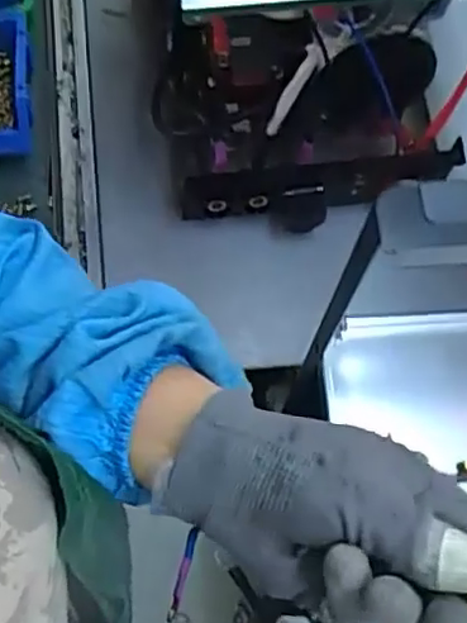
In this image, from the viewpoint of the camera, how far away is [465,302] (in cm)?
41.4

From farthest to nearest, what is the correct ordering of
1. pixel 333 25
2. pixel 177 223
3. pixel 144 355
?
pixel 177 223, pixel 333 25, pixel 144 355

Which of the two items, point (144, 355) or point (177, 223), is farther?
point (177, 223)

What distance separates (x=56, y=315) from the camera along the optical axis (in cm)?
33.6

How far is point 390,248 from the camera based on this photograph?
1.116ft

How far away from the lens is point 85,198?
34.09 inches

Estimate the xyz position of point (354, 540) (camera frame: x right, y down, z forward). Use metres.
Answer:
(0.046, 0.087, 0.270)

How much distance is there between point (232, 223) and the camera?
84.4 cm

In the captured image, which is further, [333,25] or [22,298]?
[333,25]

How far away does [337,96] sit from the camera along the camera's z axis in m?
0.826

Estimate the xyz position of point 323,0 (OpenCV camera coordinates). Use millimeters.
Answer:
(62, -220, 540)

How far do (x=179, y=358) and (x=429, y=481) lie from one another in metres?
0.126

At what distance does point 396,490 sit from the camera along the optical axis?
27.7 centimetres

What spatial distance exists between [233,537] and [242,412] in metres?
0.054

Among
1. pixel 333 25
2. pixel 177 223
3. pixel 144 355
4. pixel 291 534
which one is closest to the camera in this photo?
pixel 291 534

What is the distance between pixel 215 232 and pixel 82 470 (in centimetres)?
56.4

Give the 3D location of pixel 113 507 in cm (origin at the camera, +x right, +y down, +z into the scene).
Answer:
(-5.8, 9.5, 33.4)

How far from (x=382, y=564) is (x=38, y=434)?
155 mm

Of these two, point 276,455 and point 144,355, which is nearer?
point 276,455

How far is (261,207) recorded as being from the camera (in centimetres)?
79.5

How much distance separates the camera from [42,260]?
0.369 meters

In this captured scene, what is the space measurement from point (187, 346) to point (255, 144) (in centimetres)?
55.2
